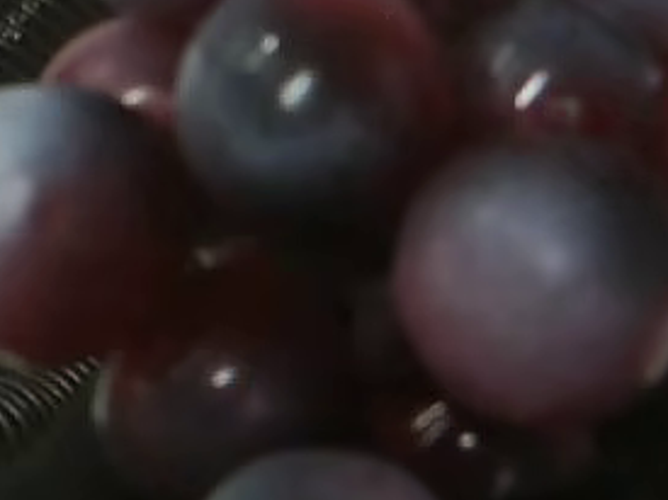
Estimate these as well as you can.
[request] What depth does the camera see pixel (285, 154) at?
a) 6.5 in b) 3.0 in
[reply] b
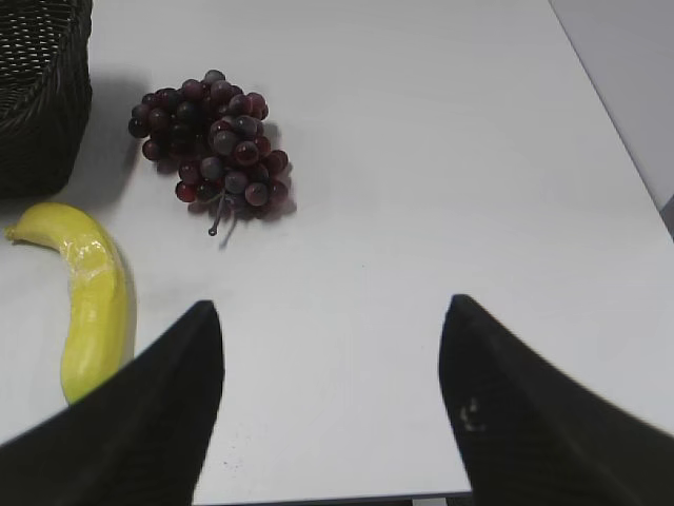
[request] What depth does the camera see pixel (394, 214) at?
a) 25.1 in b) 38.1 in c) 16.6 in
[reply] c
